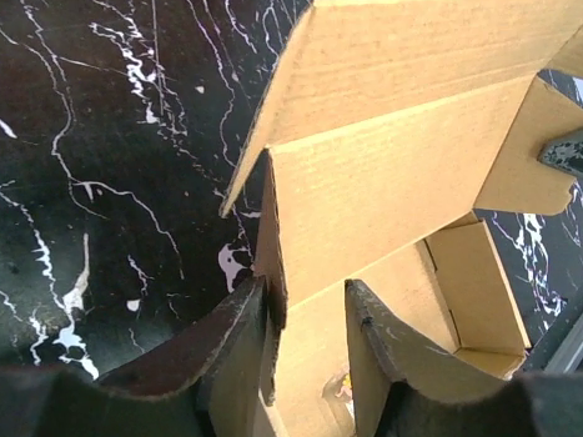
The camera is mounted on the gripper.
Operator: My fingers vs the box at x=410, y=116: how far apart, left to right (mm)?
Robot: right 39
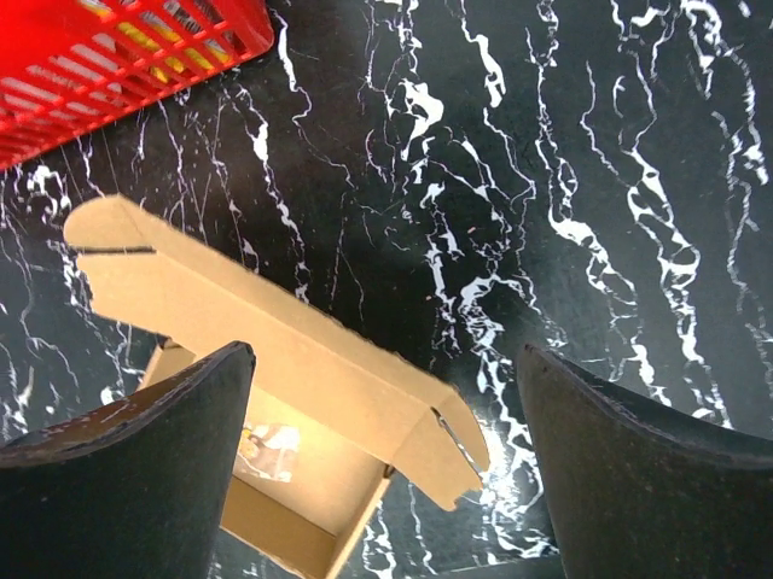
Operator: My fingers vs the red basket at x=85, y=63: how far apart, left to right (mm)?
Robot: left 178
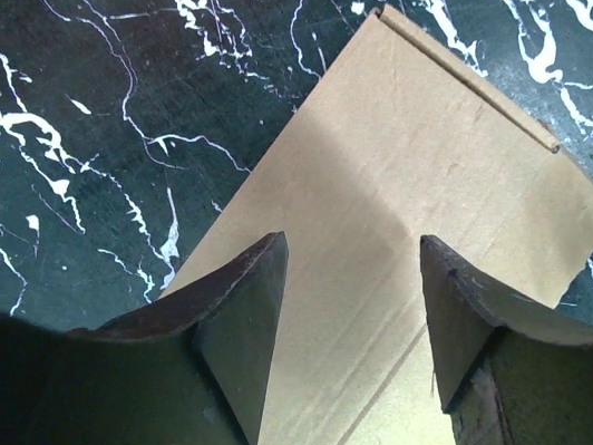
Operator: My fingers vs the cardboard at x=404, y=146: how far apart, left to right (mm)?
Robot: right 19
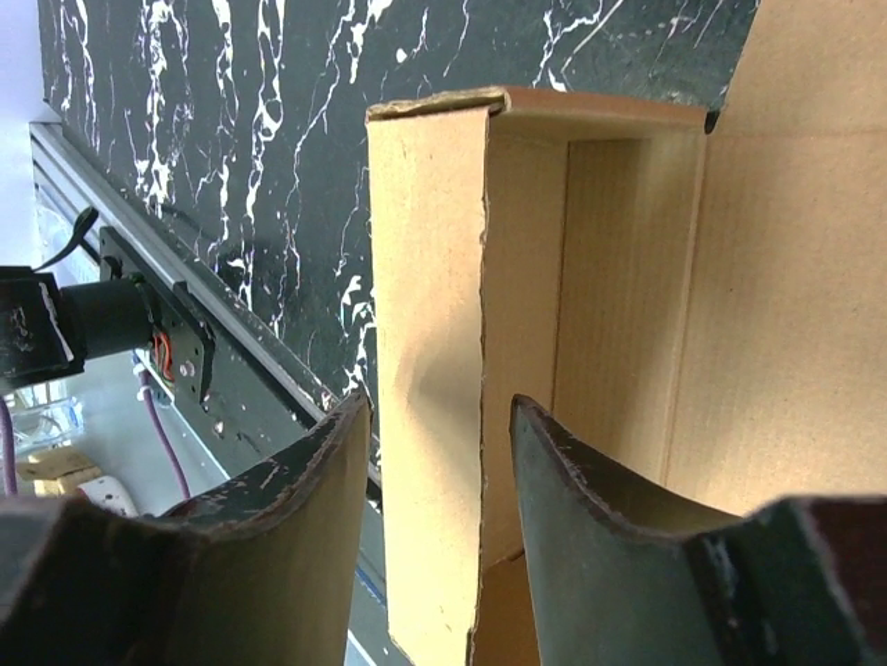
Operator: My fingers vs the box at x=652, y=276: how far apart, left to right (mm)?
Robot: right 75
